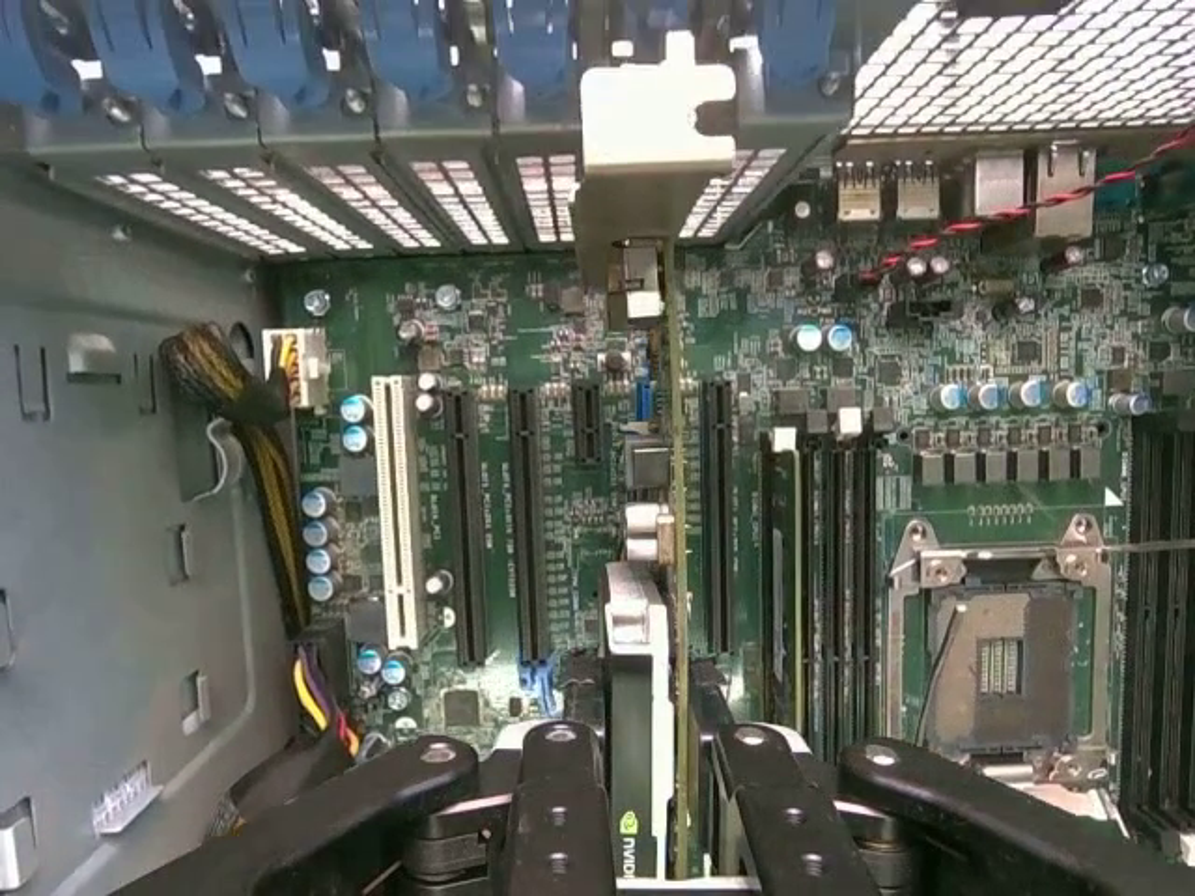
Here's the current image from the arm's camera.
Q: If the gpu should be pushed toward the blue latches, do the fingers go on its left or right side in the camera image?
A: right
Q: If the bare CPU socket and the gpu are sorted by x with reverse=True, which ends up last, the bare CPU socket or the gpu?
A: the gpu
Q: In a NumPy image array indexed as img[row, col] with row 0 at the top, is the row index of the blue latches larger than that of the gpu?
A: no
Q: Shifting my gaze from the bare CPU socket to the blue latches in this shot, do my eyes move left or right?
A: left
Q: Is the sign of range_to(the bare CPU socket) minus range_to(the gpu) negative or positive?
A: positive
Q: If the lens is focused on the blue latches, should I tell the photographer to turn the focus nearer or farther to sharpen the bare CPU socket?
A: farther
